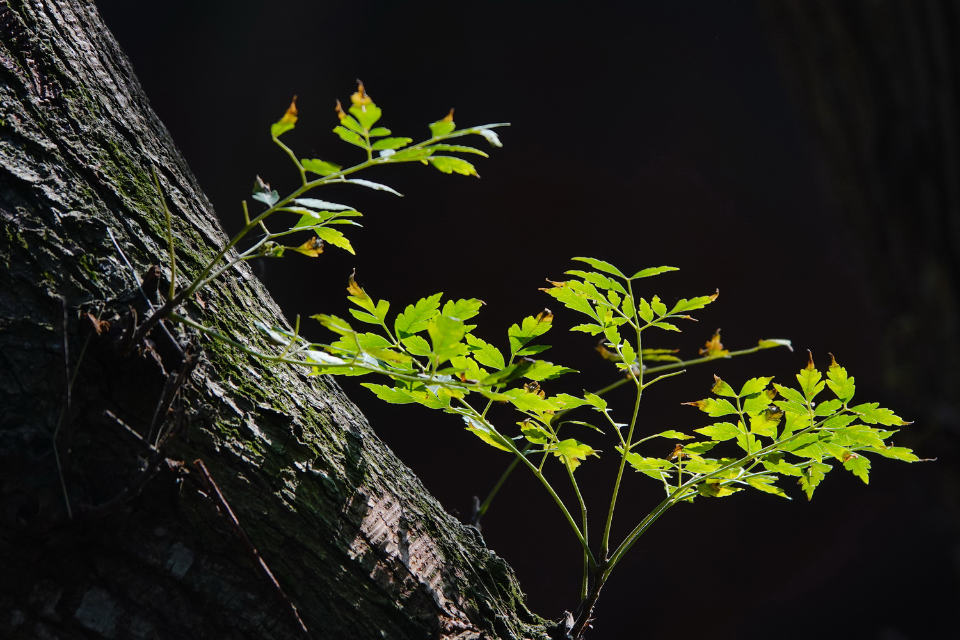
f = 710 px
How far away from the viewer does the thin green stem at (629, 438) sit? Answer in a sentence.
It's about 38.3cm away.
Estimate depth: the small green leaflet at (322, 205). Answer in a sentence.
The small green leaflet at (322, 205) sits about 30.0cm away.
What's the length of the vector from the thin green stem at (629, 438) to the spot at pixel (80, 372)? Answer in a sentence.
It comes to 26.7cm.
Which of the spot at pixel (111, 178) or the spot at pixel (27, 421) is the shorter distance from the camera? Tell me briefly.
The spot at pixel (27, 421), I think.
In the actual world, the small green leaflet at (322, 205) is how far from the spot at pixel (27, 421)? Tell me briefly.
Close to 15.1cm.
How far is the spot at pixel (249, 514) from where the picture was taken? Answer in a sentence.
It's 32.6cm away.
Report the depth value at the spot at pixel (80, 372). Tell me briefly.
About 30.2cm.
How far is it from the spot at pixel (249, 514) over to the spot at pixel (111, 178)? Answer in a sentence.
The distance is about 17.4cm.
